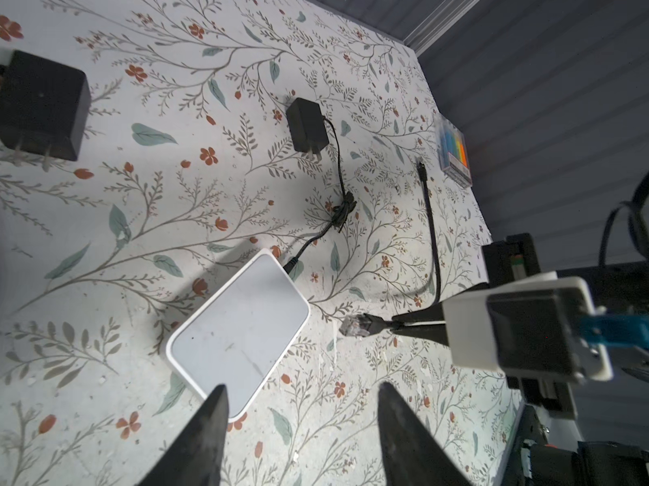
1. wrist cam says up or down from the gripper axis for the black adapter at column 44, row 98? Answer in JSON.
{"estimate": "up"}
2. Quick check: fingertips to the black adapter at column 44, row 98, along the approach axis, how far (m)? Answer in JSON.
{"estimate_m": 0.118}
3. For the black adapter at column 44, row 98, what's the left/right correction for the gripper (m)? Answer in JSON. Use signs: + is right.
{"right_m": -0.148}
